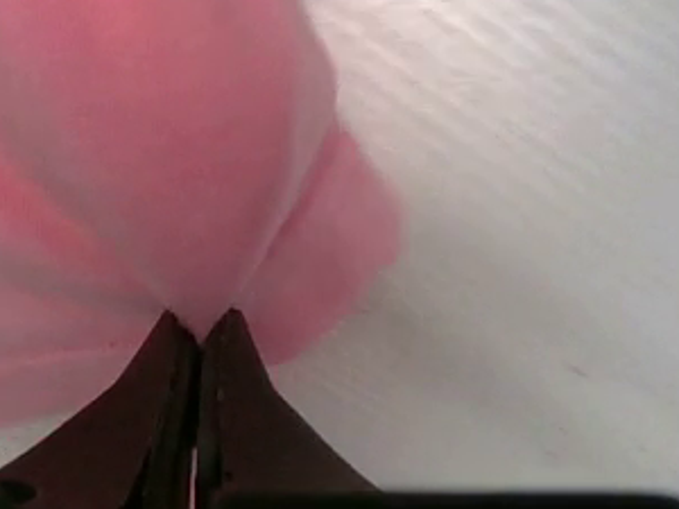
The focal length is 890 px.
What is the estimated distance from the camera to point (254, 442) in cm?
8.8

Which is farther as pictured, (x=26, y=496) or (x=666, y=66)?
(x=666, y=66)

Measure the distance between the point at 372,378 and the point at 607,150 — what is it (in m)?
0.074

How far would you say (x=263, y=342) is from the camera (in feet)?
0.675

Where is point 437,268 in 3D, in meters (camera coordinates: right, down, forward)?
(0.022, 0.003, 0.208)

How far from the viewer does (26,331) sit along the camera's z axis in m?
0.194

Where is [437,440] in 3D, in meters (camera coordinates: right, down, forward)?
(0.023, 0.044, 0.216)

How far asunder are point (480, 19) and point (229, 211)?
0.233 ft

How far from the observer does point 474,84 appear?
0.657ft

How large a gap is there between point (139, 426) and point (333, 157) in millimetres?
115

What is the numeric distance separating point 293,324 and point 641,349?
0.081 meters

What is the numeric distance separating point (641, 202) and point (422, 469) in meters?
0.080

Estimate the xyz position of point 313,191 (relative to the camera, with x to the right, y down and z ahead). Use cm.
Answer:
(-0.6, -1.4, 19.6)

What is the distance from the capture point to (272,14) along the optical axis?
17.1 centimetres

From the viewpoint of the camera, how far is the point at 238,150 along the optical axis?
0.176 metres

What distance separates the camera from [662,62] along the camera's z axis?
0.658ft

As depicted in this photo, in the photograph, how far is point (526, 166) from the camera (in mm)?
204

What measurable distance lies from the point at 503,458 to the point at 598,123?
0.081m

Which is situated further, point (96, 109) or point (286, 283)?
point (286, 283)

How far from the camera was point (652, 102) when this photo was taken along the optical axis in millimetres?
202

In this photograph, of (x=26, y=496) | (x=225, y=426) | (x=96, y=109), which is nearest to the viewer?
(x=26, y=496)

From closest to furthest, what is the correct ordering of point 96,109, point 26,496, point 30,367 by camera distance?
point 26,496 < point 96,109 < point 30,367
